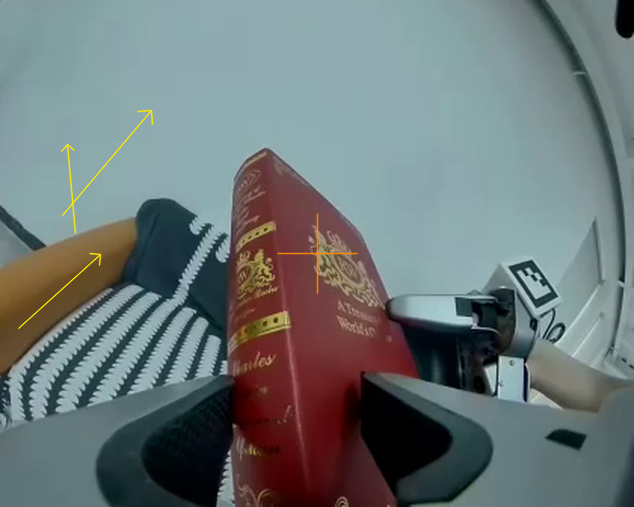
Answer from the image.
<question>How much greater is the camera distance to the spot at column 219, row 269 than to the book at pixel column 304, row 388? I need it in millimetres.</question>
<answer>Around 643 mm</answer>
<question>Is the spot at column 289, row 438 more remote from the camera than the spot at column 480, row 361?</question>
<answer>No</answer>
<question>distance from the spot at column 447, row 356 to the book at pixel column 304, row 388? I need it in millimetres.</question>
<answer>Around 191 mm</answer>
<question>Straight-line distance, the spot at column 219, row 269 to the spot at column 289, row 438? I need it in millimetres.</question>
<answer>Around 732 mm</answer>
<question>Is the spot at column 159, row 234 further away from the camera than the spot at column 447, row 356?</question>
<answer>Yes</answer>
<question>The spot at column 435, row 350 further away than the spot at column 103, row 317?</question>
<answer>No</answer>
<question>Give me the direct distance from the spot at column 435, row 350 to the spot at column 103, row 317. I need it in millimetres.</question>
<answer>Around 716 mm</answer>
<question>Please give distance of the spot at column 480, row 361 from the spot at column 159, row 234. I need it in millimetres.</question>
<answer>Around 845 mm</answer>
